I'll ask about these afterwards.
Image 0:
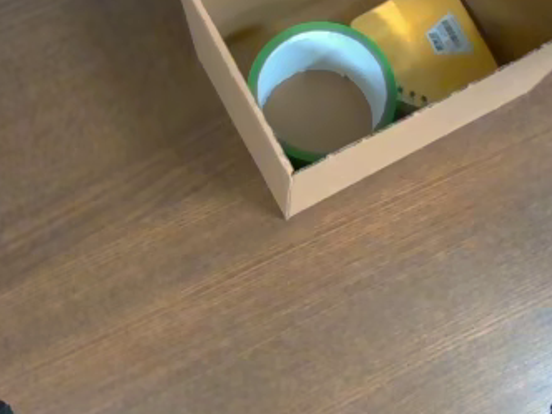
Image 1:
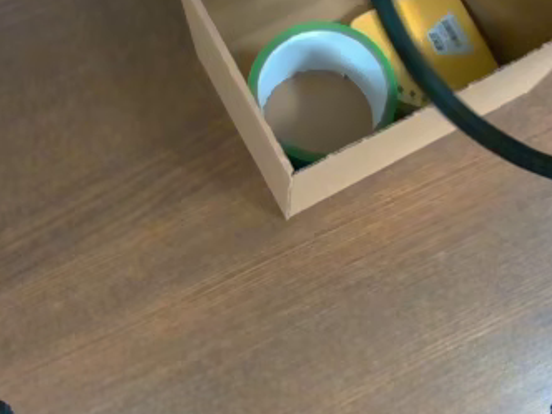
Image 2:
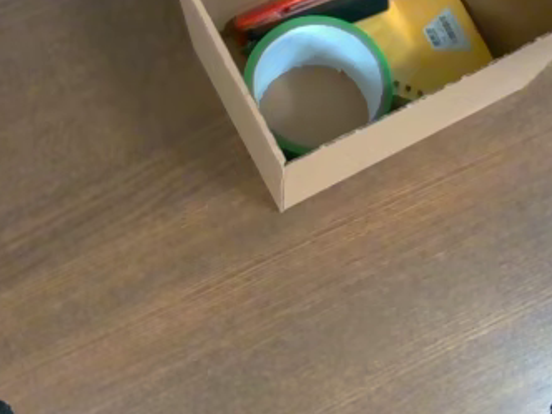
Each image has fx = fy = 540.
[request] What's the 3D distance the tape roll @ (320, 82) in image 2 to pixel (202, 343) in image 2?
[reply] Going straight from the tape roll @ (320, 82) in image 2 to pixel (202, 343) in image 2 covers 19.4 cm.
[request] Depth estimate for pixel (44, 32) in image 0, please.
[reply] From where the picture was taken, pixel (44, 32) in image 0 is about 39.1 cm away.
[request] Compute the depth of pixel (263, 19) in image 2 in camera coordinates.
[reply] The distance between the lens and pixel (263, 19) in image 2 is 36.4 cm.
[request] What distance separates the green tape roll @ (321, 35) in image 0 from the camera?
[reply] In camera coordinates, the green tape roll @ (321, 35) in image 0 has a depth of 34.0 cm.
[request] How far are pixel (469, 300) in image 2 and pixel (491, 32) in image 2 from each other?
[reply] Measured in 3D, the distance from pixel (469, 300) in image 2 to pixel (491, 32) in image 2 is 18.5 cm.
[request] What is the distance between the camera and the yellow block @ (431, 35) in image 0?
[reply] Seen from the camera, the yellow block @ (431, 35) in image 0 lies at a depth of 36.6 cm.
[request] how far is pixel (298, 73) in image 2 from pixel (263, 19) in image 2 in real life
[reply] The vector from pixel (263, 19) in image 2 to pixel (298, 73) in image 2 has a length of 4.3 cm.
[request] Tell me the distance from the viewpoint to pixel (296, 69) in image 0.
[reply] The range from the camera to pixel (296, 69) in image 0 is 37.8 cm.
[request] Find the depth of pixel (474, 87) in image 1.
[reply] Pixel (474, 87) in image 1 lies at roughly 28.0 cm from the camera.
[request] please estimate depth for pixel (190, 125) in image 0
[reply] Pixel (190, 125) in image 0 sits 37.5 cm from the camera.
